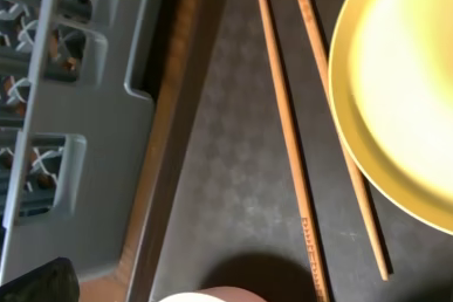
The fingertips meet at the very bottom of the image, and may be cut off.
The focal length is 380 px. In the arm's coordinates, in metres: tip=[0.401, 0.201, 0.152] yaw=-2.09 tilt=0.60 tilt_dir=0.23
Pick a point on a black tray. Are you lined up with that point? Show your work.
Black tray: at (233, 245)
Where the gripper would land if lowered straight down: (366, 209)
Gap right in the image ≈ -0.097 m
Gap up in the image ≈ -0.032 m
Image right, in the arm's axes = (cos(yaw), sin(yaw)) = (cos(-2.09), sin(-2.09)) = (-0.496, -0.868)
Image up, in the arm's axes = (-sin(yaw), cos(yaw)) = (0.868, -0.496)
Move = gap right × image right + gap up × image up = -0.097 × (-0.496, -0.868) + (-0.032) × (0.868, -0.496) = (0.020, 0.100) m
New position = tip + move = (0.401, 0.201) + (0.020, 0.100) = (0.421, 0.301) m
Distance to move = √(0.020² + 0.100²) = 0.102 m
Lined up (within 0.02 m)? 0.102 ≥ 0.02, so no
